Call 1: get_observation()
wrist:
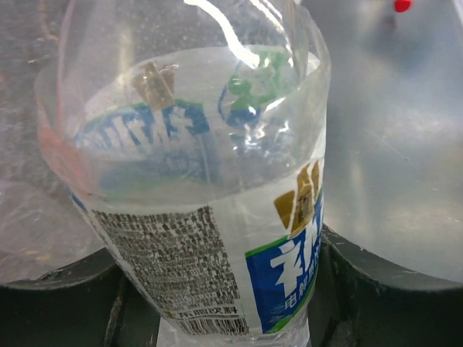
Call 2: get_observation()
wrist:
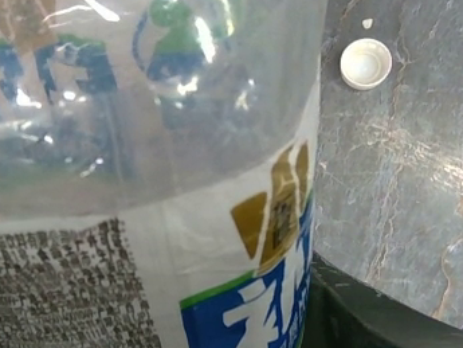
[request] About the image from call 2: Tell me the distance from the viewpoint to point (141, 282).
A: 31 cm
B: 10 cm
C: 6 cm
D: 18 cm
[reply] C
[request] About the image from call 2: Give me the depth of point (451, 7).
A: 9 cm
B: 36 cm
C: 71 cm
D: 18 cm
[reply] B
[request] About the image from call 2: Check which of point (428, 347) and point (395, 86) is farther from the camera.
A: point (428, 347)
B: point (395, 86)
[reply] B
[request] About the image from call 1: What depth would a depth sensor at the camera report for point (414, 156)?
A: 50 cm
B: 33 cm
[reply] A
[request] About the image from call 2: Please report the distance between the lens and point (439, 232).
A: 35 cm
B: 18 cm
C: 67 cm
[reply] A
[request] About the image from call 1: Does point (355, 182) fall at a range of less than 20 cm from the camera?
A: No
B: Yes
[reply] A
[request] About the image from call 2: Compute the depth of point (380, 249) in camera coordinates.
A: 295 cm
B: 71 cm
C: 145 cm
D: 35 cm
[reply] D
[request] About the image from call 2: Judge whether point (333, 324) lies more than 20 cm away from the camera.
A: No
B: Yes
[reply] A
